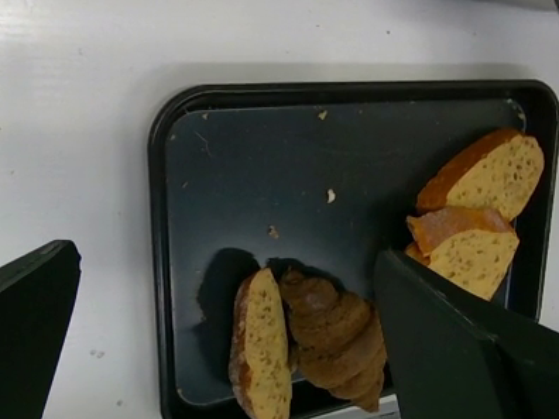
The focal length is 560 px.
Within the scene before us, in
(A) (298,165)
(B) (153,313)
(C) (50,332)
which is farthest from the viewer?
(A) (298,165)

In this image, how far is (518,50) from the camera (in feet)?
1.49

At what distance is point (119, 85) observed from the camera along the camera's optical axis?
0.32 m

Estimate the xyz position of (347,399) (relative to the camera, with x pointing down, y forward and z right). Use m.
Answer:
(0.136, 0.403, 0.048)

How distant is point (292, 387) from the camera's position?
41.3 cm

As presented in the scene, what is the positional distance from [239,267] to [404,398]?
260mm

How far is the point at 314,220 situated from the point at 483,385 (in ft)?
1.03

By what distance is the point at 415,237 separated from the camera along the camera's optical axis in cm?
40.6

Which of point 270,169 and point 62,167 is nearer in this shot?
point 62,167

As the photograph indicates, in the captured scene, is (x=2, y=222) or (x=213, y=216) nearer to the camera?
(x=2, y=222)

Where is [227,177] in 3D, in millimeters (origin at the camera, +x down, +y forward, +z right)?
(-21, 362, -34)

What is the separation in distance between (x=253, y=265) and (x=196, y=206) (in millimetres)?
61

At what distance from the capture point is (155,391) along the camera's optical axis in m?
0.37

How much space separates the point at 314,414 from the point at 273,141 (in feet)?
0.66

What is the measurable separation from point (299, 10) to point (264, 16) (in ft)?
0.09

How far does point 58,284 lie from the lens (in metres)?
0.13

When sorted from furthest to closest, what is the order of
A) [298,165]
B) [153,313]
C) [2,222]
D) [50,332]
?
[298,165] → [153,313] → [2,222] → [50,332]

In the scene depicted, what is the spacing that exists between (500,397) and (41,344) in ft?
0.31

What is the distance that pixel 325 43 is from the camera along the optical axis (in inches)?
14.70

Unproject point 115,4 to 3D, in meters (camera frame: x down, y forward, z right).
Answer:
(-0.117, 0.307, -0.094)

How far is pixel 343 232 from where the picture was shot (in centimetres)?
41.5

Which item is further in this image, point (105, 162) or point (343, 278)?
point (343, 278)

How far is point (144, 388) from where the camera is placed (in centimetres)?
37.0
